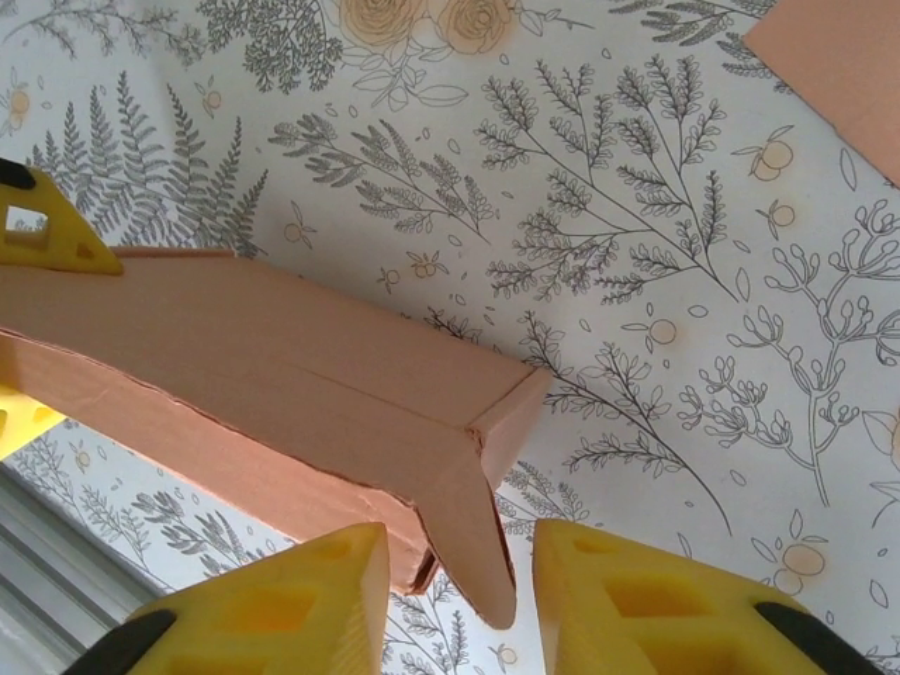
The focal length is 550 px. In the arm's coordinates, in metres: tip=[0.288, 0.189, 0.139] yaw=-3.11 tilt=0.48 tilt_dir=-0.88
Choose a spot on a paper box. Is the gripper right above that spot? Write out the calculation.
Paper box: at (324, 411)
Where the gripper would land: (556, 407)
Error right in the image ~ -0.041 m
Error up in the image ~ 0.016 m
Image right, in the arm's axes = (cos(yaw), sin(yaw)) = (cos(-3.11), sin(-3.11)) = (-1.000, -0.032)
Image up, in the arm's axes = (-sin(yaw), cos(yaw)) = (0.032, -1.000)
Move = error right * image right + error up * image up = -0.041 * (-1.000, -0.032) + 0.016 * (0.032, -1.000) = (0.042, -0.015) m
New position = tip + move = (0.288, 0.189) + (0.042, -0.015) = (0.330, 0.174) m
Distance to move = sqrt(0.042**2 + (-0.015)**2) = 0.045 m
Lined up (within 0.02 m)? 0.045 >= 0.02, so no
